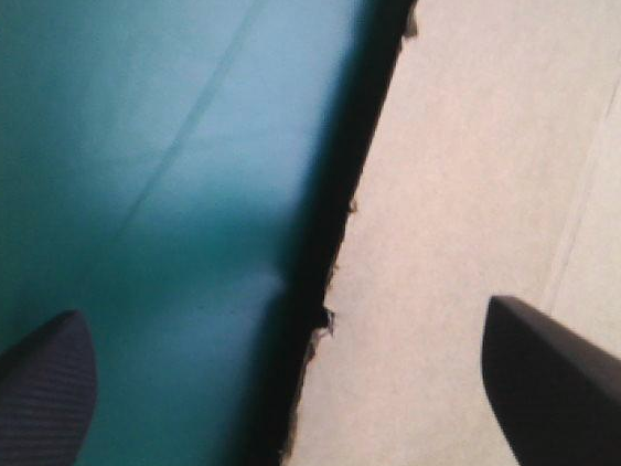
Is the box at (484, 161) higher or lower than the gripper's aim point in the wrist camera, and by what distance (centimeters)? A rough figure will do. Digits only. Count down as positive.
-2
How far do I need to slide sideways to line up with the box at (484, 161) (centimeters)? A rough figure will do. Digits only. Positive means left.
-7
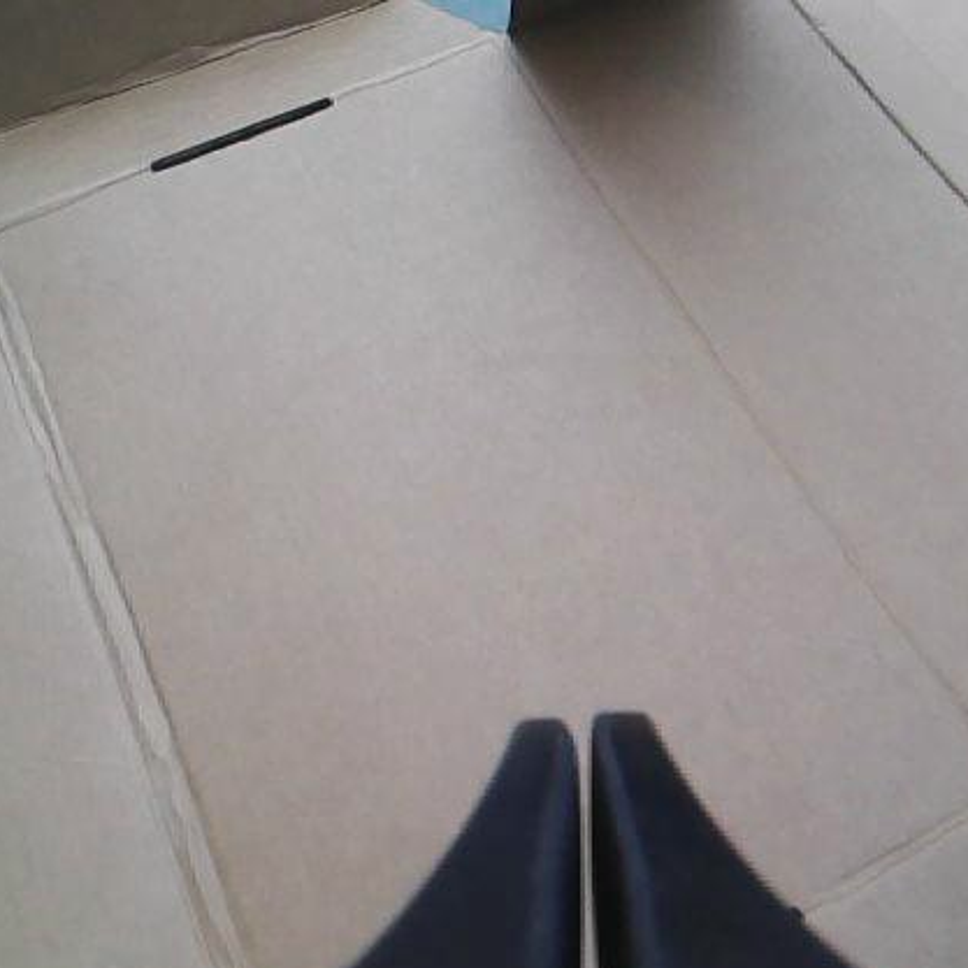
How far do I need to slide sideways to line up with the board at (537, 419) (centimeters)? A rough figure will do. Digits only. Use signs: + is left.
1
